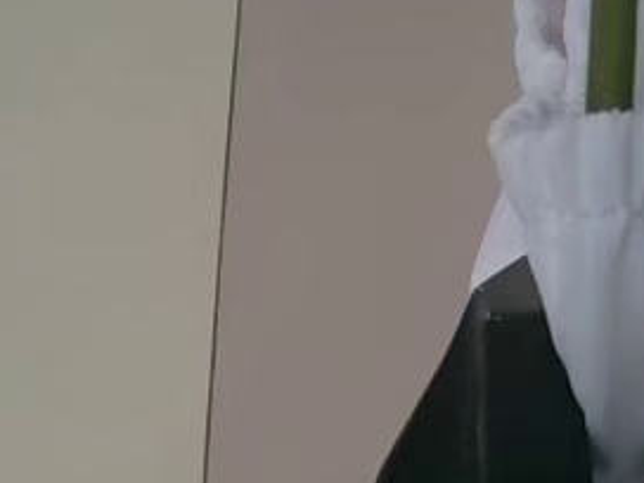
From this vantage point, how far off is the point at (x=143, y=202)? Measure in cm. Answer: Looks like 35.2 cm.
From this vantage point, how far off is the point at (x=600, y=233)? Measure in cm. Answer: Looks like 6.2 cm.
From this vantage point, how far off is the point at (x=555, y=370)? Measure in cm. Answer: Looks like 6.4 cm.
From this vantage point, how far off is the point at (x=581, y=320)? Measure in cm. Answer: Looks like 6.3 cm.
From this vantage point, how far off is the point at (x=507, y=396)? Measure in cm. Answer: Looks like 6.3 cm.
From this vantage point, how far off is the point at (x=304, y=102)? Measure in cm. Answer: Looks like 32.4 cm.
